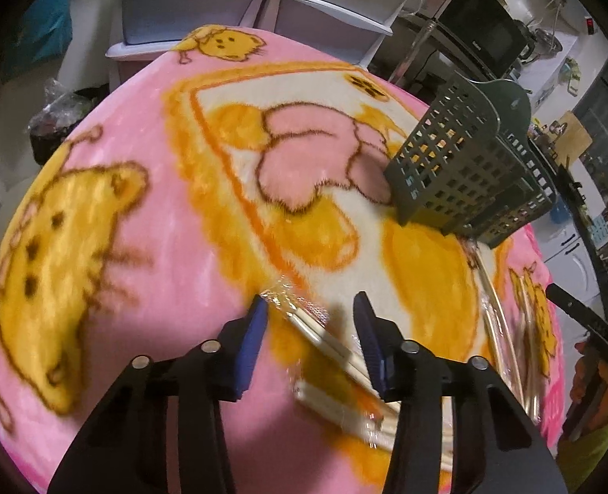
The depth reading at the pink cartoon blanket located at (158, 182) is 129mm.
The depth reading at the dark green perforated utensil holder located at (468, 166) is 133mm.
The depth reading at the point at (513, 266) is 251mm.
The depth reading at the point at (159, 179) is 130mm.
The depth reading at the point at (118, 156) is 126mm.
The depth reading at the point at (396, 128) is 291mm.
